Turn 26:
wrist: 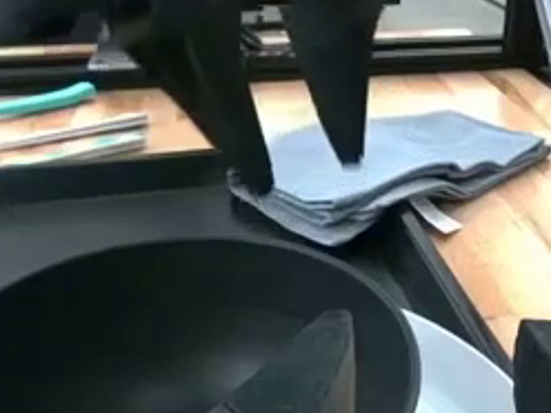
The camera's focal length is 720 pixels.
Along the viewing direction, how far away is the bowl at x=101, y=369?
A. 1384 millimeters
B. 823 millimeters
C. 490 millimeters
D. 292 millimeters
D

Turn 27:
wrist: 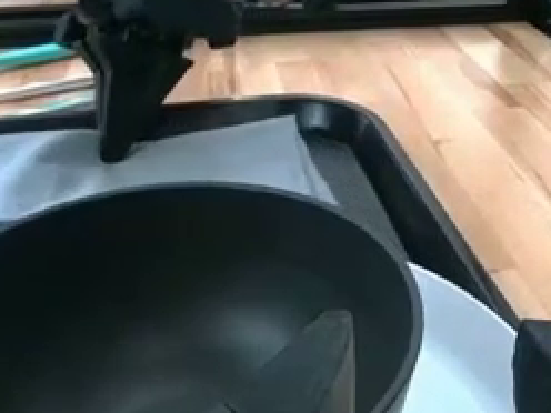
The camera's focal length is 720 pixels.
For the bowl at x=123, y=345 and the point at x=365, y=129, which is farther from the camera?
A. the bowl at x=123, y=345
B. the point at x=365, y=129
B

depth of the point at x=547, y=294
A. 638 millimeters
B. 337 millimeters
B

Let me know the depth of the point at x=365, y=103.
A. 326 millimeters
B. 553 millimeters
B

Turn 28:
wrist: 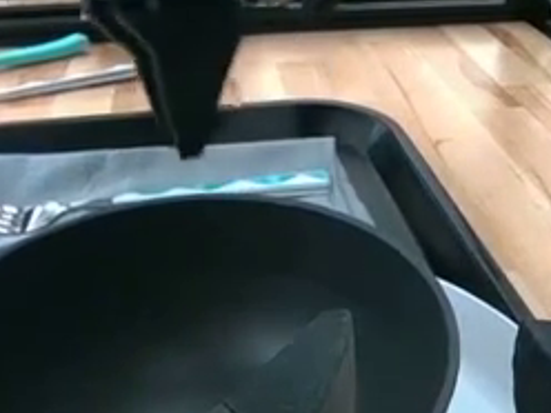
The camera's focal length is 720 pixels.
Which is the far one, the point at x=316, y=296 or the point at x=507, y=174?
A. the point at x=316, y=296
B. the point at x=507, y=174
B

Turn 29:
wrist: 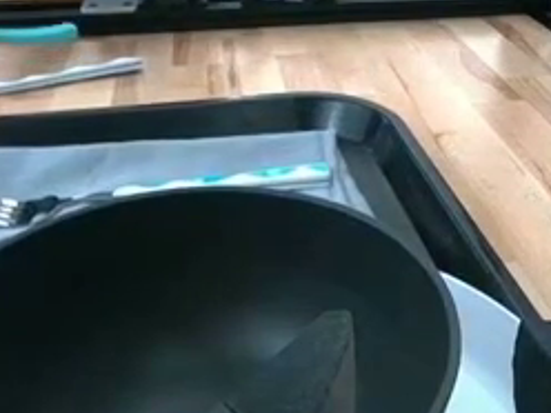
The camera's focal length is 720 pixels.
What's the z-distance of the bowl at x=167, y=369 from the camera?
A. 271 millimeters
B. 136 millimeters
A

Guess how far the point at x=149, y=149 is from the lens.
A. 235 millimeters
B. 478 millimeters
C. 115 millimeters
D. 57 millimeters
B

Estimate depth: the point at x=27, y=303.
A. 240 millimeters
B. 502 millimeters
A

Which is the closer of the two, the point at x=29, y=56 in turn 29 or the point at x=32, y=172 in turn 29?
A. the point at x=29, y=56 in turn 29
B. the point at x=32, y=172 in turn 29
B

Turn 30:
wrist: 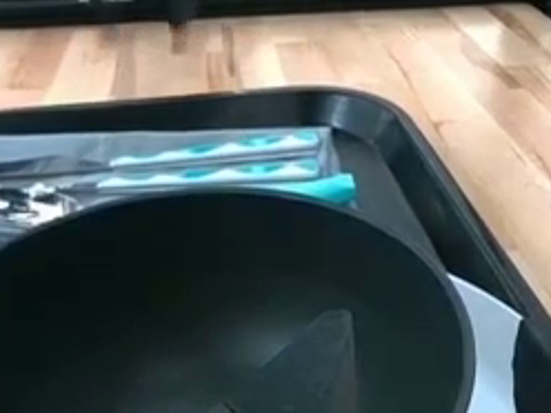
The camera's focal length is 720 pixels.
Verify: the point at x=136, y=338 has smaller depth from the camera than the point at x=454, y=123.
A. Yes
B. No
A

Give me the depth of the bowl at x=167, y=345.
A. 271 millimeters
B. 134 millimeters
A

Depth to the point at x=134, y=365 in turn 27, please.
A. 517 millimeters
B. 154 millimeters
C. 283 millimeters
C

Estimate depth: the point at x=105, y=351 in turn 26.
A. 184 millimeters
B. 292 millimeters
B

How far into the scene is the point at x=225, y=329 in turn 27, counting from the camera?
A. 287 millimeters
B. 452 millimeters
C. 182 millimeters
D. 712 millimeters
A

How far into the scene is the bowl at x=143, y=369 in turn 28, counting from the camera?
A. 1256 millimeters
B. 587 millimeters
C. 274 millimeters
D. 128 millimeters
C

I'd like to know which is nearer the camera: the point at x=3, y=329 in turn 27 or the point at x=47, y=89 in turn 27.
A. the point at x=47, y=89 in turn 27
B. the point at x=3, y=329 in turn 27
B

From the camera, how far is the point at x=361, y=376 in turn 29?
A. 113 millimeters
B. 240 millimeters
B

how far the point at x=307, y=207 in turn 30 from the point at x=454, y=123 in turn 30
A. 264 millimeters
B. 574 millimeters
A

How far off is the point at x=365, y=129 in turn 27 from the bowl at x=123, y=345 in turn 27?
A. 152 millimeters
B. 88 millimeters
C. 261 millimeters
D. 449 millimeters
C

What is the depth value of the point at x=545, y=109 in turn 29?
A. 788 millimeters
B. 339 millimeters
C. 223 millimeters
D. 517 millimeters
D

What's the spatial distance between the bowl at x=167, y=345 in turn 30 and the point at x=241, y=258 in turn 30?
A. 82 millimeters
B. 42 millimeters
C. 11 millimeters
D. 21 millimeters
B

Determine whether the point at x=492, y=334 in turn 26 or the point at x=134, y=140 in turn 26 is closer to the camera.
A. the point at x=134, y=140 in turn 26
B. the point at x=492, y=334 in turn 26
B

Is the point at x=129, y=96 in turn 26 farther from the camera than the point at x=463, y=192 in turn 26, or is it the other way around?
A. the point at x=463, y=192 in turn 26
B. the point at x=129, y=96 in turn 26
B

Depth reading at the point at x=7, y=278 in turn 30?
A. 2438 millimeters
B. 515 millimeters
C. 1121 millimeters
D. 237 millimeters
D

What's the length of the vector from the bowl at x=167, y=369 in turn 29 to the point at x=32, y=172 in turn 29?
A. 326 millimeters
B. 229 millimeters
B

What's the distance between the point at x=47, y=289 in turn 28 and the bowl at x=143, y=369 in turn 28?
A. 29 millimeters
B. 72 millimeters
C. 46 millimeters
C

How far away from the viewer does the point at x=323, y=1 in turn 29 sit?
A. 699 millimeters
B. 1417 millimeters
A

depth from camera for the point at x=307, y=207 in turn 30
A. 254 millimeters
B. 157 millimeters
A

